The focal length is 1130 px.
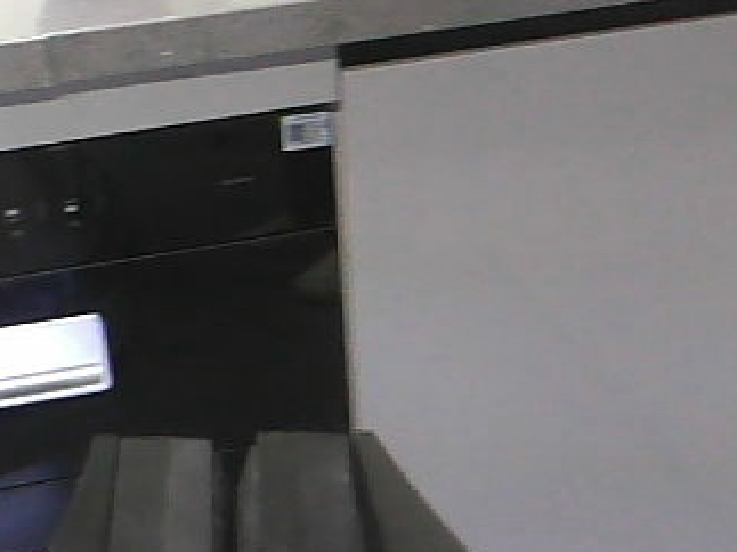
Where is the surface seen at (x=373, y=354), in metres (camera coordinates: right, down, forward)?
(0.004, 0.071, 1.030)

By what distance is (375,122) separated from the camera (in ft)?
3.068

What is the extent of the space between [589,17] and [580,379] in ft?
1.130

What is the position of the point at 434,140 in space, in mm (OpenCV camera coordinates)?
(55, -114, 956)

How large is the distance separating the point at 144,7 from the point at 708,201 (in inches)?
20.65

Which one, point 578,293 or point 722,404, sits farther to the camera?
point 722,404

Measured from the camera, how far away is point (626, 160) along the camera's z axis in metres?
1.010

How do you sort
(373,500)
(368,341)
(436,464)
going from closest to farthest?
(373,500)
(368,341)
(436,464)

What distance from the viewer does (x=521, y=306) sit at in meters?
1.048

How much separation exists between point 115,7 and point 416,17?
243mm

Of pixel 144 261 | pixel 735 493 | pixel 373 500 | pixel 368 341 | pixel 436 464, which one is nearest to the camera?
pixel 373 500

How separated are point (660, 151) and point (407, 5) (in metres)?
0.273

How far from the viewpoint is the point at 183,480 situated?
101 millimetres

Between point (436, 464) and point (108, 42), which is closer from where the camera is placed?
point (108, 42)

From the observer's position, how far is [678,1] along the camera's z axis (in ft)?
3.157

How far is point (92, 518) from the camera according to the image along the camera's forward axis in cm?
9.6

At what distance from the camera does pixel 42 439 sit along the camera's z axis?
3.224 ft

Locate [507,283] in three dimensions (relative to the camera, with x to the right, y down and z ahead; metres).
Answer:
(0.123, 0.007, 1.034)

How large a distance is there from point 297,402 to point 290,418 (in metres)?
0.017

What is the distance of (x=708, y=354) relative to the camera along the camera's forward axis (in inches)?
44.16

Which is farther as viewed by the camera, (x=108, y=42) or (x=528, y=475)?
(x=528, y=475)

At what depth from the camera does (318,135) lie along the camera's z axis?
0.928m

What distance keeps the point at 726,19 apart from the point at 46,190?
0.578 meters
